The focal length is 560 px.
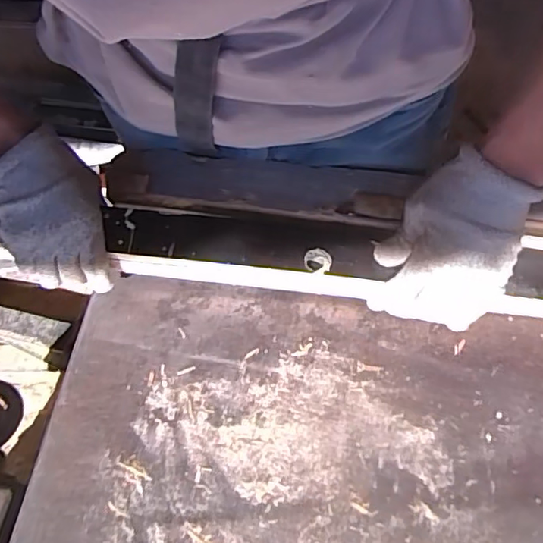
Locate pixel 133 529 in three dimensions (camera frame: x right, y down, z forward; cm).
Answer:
(-10.9, 19.9, 46.3)

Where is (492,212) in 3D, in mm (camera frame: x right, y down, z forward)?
(169, -47, 430)

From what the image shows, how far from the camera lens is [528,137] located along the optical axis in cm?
39.2

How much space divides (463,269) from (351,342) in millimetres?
133

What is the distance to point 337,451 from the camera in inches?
19.28

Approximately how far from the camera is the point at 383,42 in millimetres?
368

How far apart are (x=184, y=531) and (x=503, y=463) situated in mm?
265

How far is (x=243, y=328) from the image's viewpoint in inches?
21.02

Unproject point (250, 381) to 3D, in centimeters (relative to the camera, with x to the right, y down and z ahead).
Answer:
(-1.9, 9.6, 51.3)

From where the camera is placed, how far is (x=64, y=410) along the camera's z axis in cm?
49.9

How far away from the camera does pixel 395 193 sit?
1.742 feet

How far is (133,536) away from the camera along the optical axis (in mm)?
461

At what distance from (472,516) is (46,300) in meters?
1.06

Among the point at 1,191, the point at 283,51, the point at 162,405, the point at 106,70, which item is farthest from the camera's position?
the point at 162,405

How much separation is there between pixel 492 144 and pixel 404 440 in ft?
0.84

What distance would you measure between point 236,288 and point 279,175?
0.12 meters

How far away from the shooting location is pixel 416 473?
48.4cm

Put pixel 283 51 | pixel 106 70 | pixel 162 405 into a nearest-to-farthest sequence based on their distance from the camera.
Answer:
pixel 283 51, pixel 106 70, pixel 162 405

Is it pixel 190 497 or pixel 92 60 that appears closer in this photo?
pixel 92 60

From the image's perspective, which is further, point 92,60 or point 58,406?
point 58,406

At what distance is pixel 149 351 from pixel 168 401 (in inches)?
1.91

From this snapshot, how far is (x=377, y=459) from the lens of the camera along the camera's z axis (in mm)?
489

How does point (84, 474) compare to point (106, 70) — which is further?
point (84, 474)
